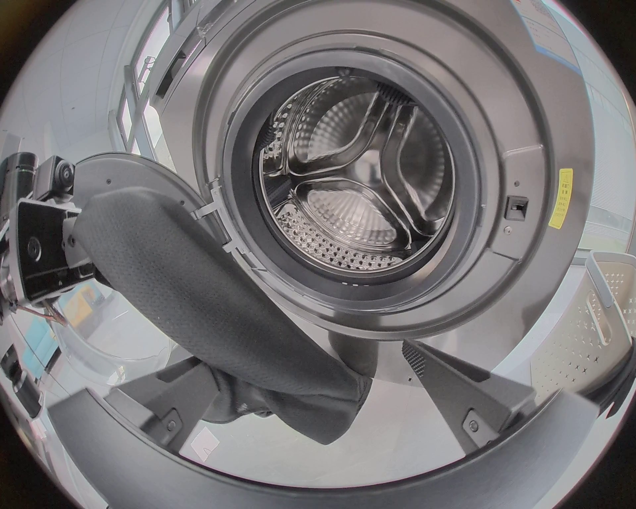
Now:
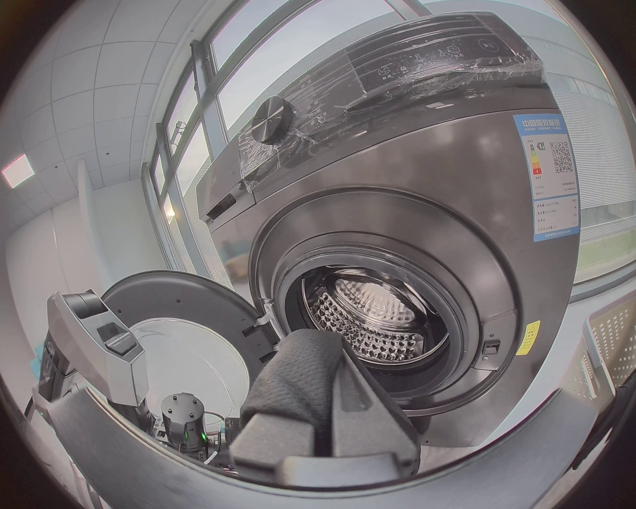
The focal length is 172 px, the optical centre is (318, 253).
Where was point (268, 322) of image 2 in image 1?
[214, 212]
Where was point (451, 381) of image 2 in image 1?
[460, 277]
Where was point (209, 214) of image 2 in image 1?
[158, 92]
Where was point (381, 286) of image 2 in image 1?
[360, 194]
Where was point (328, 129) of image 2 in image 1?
out of view
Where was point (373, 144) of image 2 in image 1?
out of view
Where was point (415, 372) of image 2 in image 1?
[403, 279]
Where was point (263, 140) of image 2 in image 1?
out of view
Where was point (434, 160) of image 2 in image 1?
out of view
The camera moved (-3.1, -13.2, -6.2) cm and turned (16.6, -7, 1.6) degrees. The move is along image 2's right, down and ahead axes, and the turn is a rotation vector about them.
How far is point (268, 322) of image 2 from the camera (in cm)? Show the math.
In image 1: (214, 212)
Lens distortion: too large to triangulate
Depth by eye ≈ 35.8 cm
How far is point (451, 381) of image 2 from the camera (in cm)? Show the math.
In image 1: (460, 277)
Lens distortion: too large to triangulate
Depth by eye ≈ 18.1 cm
